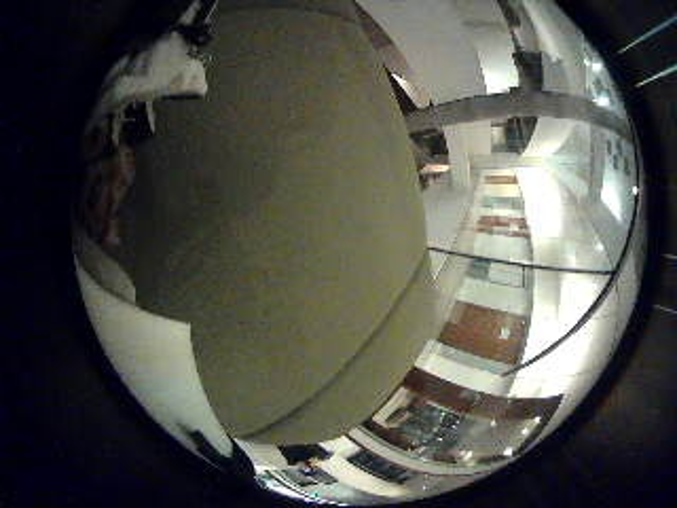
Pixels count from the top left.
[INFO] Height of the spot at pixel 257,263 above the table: 0 centimeters
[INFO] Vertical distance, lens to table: 15 centimeters
